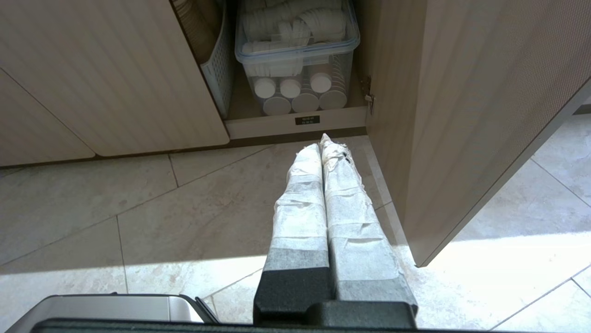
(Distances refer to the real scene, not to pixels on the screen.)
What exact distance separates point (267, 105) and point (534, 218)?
754 mm

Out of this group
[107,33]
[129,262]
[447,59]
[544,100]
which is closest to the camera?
[544,100]

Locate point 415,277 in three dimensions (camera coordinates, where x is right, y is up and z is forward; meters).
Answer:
(0.271, -0.252, 0.679)

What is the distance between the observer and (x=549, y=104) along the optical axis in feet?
0.825

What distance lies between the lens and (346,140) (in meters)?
0.926

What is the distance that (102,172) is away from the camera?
95.3cm

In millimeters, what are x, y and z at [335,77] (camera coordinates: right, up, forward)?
(100, 234, 782)

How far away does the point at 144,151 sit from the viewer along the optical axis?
916 mm

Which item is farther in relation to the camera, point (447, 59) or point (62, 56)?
point (62, 56)

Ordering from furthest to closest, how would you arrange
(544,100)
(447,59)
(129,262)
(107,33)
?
(129,262) → (107,33) → (447,59) → (544,100)

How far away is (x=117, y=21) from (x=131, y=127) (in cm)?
32.7

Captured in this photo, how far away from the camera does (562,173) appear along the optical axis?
798mm

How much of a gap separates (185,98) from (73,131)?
36.2cm

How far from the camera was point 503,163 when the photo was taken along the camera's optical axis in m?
0.321

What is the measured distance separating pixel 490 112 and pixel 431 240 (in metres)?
0.296

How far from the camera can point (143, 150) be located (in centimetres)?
90.6

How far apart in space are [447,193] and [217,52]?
65.4 cm

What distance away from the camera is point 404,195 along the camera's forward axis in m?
0.645

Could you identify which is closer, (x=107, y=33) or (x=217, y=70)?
(x=107, y=33)

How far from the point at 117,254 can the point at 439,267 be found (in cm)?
81.5

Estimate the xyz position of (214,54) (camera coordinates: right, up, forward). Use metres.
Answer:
(-0.216, 0.293, 0.770)

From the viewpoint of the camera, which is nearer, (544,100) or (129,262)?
(544,100)

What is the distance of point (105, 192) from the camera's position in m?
0.906
